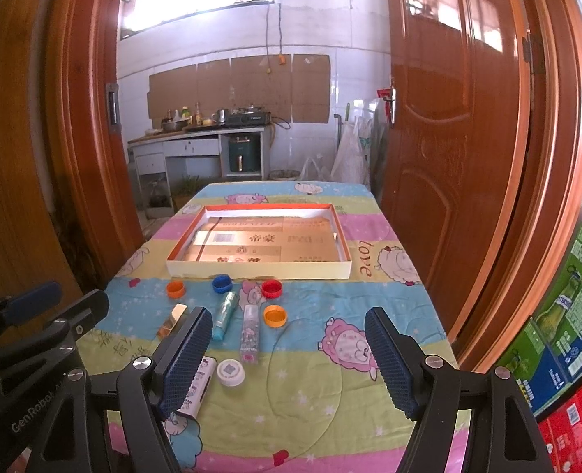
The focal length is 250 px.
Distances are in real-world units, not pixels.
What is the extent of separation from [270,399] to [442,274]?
2.303ft

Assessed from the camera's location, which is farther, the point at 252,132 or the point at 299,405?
the point at 252,132

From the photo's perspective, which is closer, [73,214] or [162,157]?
[73,214]

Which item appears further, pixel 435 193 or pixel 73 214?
pixel 435 193

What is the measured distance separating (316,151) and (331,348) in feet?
7.133

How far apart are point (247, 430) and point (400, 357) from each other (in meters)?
0.198

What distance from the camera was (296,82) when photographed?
6.463 feet

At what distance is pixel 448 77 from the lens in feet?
1.786

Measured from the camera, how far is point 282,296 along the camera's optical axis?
358 mm

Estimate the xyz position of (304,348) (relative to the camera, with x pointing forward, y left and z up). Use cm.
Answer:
(27.9, -1.6, -13.2)

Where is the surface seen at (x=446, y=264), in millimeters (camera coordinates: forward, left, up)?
(681, -483, -83)

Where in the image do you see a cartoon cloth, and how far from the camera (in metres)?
(336, 390), 0.229 metres

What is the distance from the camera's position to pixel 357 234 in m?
0.522

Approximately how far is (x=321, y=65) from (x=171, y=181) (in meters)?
1.671

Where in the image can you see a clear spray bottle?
(250,334)

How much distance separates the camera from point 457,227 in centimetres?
62.0

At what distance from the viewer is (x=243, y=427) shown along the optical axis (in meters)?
0.190

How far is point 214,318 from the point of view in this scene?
321 mm

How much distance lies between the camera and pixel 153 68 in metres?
1.884
